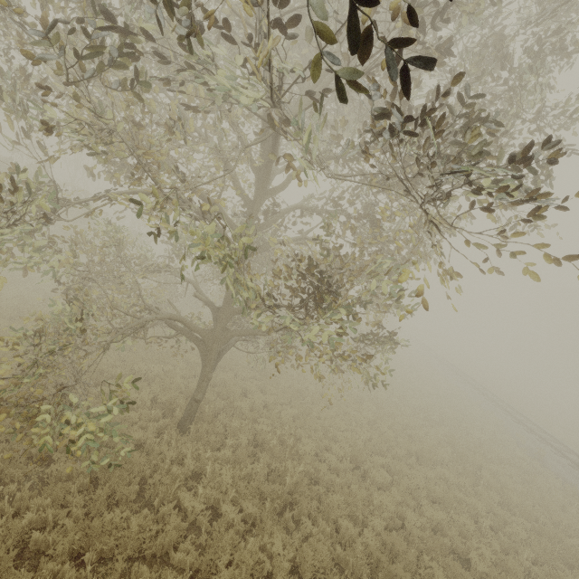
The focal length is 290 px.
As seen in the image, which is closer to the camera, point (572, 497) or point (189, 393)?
point (189, 393)

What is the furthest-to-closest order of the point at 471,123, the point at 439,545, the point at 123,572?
the point at 439,545
the point at 123,572
the point at 471,123

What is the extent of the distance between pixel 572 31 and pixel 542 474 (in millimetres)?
18726

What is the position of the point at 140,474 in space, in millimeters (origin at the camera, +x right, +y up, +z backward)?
(-3669, -4561, -7137)

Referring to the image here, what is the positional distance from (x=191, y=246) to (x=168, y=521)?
636 centimetres

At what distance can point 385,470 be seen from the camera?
1041cm

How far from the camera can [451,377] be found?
29.2 meters

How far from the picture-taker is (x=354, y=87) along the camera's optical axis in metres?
1.57

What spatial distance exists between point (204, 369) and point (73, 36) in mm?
7927

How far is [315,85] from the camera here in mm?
7707

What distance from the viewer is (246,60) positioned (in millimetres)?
3465

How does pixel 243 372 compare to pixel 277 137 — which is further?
pixel 243 372

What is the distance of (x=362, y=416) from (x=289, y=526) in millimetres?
6894

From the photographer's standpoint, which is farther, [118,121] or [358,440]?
[358,440]

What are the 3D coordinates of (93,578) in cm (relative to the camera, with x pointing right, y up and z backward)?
(-330, -487, -488)

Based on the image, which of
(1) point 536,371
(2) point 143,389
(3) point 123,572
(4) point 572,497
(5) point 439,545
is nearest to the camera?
(3) point 123,572

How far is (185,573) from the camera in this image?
17.9 feet

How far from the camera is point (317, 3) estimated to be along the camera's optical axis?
139cm

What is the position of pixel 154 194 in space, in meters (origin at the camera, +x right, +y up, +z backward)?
(-1.63, 1.15, -3.48)

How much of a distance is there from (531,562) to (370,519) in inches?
214
